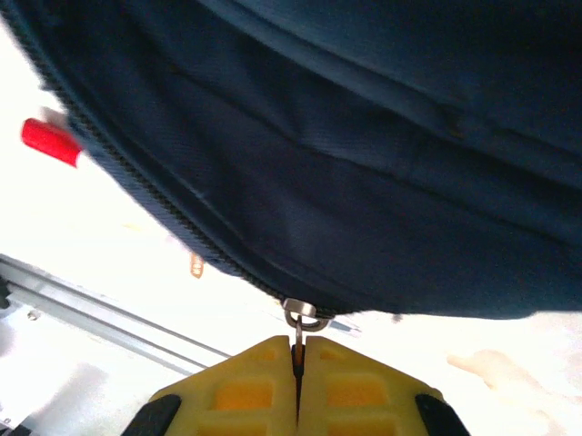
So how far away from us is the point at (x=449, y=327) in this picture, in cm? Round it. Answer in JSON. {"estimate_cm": 18}
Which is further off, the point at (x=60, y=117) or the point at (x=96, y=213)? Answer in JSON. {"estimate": "point at (x=96, y=213)"}
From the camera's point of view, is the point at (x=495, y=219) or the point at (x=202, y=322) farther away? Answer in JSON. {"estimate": "point at (x=202, y=322)"}
